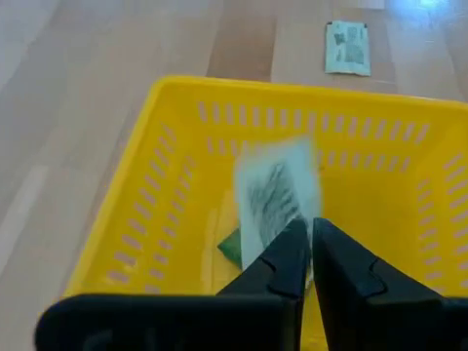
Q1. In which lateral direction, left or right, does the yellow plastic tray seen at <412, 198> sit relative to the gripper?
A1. right

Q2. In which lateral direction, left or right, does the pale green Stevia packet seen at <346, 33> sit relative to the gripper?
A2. right

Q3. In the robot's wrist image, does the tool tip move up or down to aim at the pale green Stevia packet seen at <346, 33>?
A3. up

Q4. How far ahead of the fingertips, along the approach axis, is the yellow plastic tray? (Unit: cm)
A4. about 6.6cm

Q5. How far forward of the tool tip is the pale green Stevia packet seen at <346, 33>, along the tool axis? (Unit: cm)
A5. about 18.7cm

